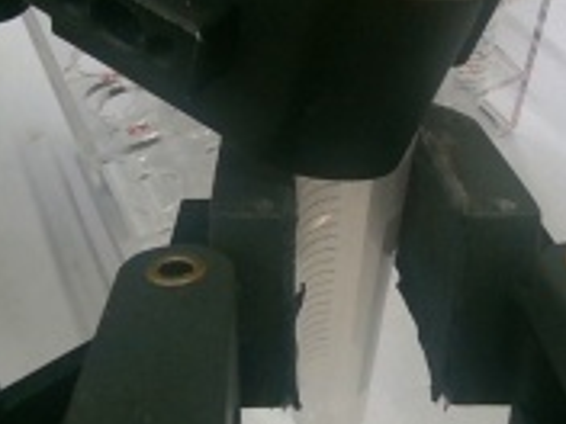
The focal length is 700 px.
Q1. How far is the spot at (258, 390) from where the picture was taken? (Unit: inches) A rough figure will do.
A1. 3

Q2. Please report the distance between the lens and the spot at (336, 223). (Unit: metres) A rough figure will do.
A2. 0.09

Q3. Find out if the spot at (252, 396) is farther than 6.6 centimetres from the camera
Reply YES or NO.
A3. YES

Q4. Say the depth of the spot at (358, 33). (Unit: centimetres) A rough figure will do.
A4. 7

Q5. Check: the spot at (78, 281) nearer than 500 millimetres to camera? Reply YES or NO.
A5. YES

